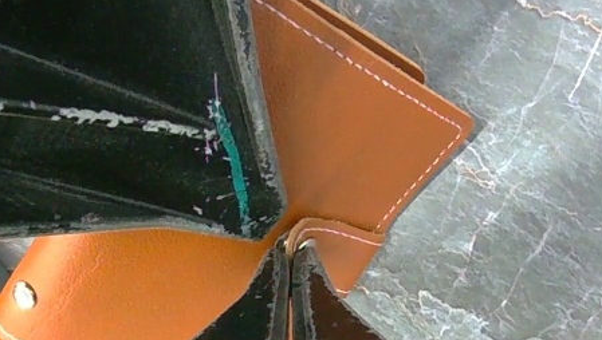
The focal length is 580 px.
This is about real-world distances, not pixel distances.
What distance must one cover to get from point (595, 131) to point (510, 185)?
25mm

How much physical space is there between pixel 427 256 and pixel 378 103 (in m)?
0.057

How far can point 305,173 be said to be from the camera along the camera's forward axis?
0.438 ft

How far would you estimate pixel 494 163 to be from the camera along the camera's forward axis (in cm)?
15.8

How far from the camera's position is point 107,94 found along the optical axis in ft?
0.297

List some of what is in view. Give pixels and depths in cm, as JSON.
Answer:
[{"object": "small snap", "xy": [22, 296], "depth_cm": 13.7}]

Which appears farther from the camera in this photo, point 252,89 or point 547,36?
point 547,36

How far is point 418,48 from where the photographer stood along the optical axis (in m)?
0.161

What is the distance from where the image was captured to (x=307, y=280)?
116mm

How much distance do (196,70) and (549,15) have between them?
102 mm

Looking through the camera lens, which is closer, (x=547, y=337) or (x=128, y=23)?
(x=128, y=23)

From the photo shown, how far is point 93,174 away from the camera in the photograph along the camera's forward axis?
0.103 metres

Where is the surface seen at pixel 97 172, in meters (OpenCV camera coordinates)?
(-0.036, 0.000, 0.103)

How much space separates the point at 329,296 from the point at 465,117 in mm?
57

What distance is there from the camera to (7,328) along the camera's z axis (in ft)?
0.458

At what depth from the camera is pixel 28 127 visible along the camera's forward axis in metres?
0.091

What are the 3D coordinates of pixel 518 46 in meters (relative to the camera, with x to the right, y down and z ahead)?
(0.058, -0.033, 0.155)

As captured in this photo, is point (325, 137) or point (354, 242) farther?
point (354, 242)
